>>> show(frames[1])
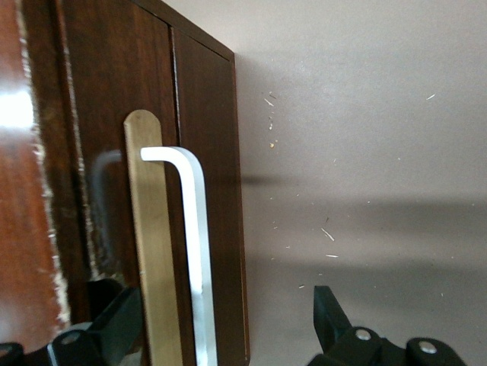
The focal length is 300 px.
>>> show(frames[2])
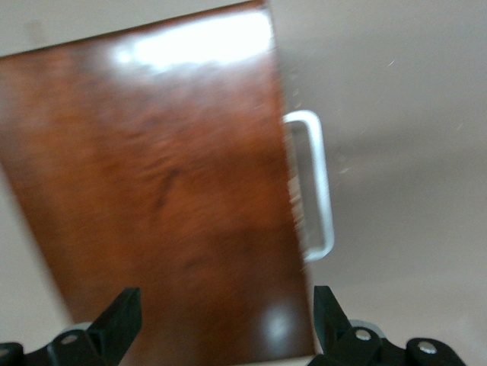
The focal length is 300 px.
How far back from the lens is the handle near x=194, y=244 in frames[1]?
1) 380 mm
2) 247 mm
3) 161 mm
3)
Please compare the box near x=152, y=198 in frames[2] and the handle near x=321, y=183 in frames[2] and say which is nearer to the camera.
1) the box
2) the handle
1)
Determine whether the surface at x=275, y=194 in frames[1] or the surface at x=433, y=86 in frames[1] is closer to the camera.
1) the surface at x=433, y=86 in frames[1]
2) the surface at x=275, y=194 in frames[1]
1)
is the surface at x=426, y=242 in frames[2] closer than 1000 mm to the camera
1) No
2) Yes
2)
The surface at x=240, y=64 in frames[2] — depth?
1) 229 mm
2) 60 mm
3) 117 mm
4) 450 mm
1)
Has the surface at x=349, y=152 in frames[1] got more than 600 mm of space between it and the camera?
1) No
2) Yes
1)
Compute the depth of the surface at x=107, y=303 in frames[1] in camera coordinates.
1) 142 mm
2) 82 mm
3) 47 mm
1)
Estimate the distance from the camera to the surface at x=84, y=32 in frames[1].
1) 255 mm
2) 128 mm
2)
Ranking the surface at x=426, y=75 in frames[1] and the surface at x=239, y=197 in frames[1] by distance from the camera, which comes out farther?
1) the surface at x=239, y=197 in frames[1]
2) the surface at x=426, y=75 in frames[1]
1)
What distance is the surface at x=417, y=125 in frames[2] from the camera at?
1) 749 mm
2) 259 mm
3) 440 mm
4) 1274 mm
3)
